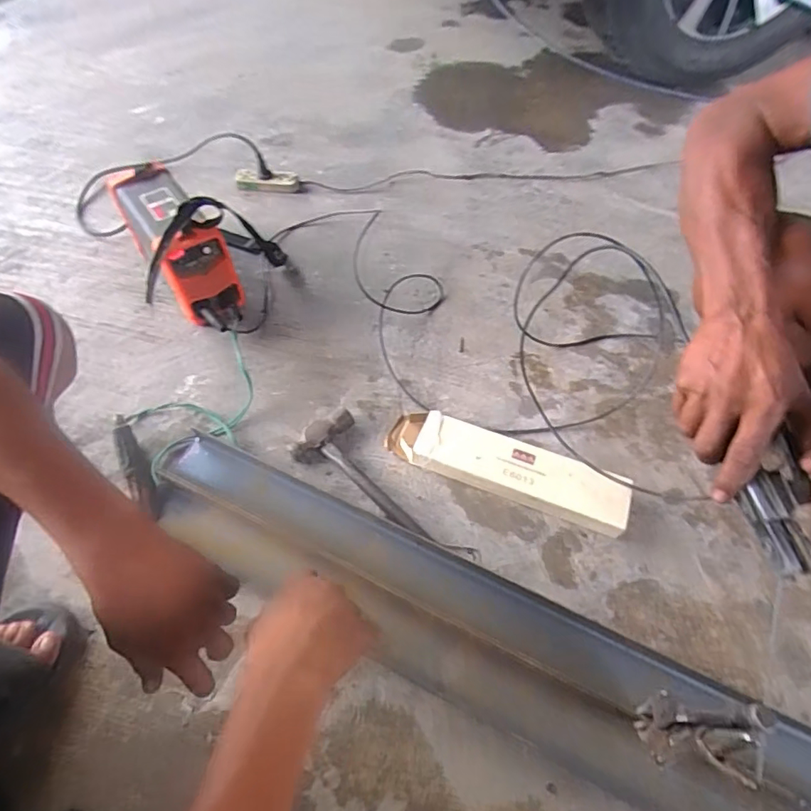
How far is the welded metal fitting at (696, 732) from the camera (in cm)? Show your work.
Edges: (633, 720), (764, 748)
True size ≈ 12.1 cm
Size in the image = √((764 - 633)² + (748 - 720)²) = 134 px
Focal length ≈ 510 px
Distance = focal length × true size / size in the image = 510 × 12.1 / 134 = 46.1 cm
